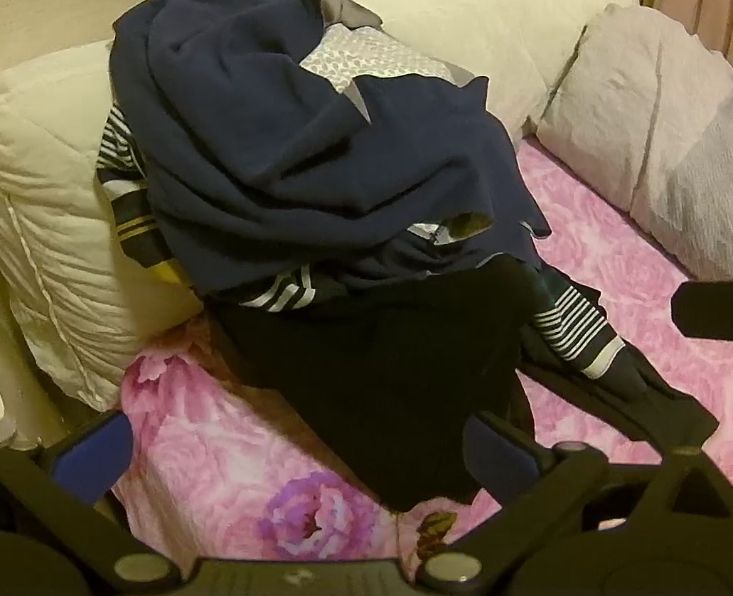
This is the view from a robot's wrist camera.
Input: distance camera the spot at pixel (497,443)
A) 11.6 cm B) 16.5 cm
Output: A) 11.6 cm
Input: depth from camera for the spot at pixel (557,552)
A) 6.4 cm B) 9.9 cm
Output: A) 6.4 cm
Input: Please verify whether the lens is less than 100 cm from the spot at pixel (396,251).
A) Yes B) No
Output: A) Yes
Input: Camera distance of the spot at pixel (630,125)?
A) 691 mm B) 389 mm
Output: A) 691 mm
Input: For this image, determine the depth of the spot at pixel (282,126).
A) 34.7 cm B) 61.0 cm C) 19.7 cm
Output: A) 34.7 cm
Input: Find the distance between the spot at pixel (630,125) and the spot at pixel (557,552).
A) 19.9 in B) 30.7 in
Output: B) 30.7 in
